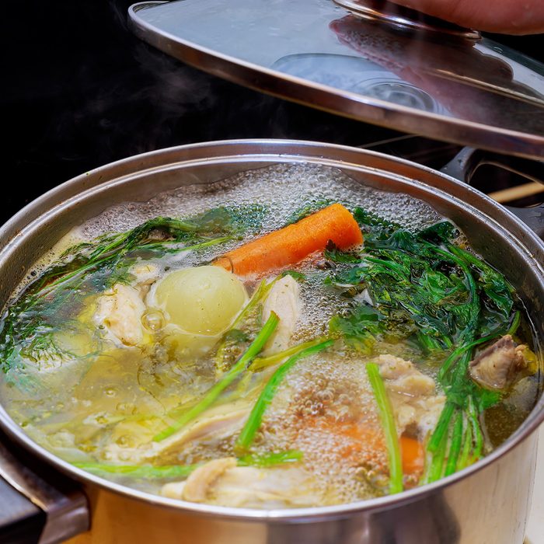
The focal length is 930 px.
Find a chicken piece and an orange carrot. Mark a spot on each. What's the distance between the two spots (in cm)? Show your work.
Chicken piece: at (246, 486), depth ≈ 35.8 cm
Orange carrot: at (294, 242), depth ≈ 49.9 cm
Gap across the image ≈ 10.1 cm
Depth gap = 49.9 − 35.8 = 14.1 cm
Distance = √(gap across the image² + depth gap²) = √(10.1² + 14.1²) = 17.3 cm
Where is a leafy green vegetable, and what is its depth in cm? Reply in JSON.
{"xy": [430, 318], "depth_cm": 45.8}
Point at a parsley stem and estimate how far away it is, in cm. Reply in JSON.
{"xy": [388, 428], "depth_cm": 38.9}
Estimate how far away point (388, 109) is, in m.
0.373
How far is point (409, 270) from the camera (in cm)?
48.9
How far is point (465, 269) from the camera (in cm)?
48.7
